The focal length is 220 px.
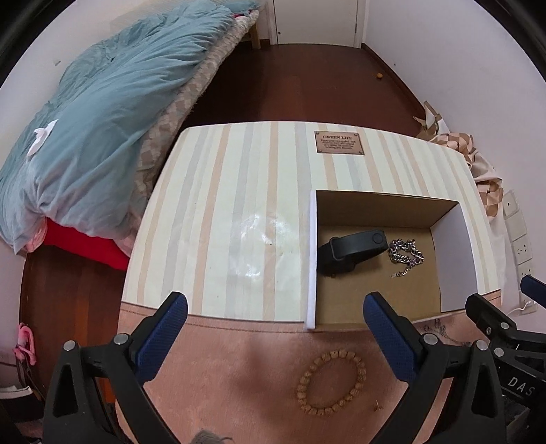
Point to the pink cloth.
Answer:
[258, 378]

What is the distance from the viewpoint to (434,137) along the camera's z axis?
59.9 cm

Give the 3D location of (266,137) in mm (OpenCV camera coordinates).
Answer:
(-10, -137, 326)

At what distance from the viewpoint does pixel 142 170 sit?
358mm

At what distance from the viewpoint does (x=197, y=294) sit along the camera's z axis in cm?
22.7

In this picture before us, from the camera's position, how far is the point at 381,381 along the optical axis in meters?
0.163

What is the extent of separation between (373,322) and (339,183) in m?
0.217

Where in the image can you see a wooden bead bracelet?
(331,381)

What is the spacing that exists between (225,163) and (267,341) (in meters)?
0.248

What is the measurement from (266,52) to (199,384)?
220.3 centimetres

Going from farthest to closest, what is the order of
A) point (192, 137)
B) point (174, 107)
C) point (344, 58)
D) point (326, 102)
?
1. point (344, 58)
2. point (326, 102)
3. point (174, 107)
4. point (192, 137)

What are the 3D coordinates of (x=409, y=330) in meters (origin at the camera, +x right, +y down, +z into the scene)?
(0.055, 0.043, 0.065)

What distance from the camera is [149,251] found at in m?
0.256

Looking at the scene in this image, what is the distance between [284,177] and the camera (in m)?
0.287

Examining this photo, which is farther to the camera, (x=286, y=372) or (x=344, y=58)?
(x=344, y=58)

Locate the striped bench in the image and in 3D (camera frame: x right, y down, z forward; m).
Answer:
[230, 203], at (-0.055, -0.025, 0.276)

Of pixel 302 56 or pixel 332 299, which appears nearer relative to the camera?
pixel 332 299

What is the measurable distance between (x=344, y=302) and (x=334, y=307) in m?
0.012

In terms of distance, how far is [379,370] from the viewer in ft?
0.559

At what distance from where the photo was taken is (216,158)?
316 millimetres
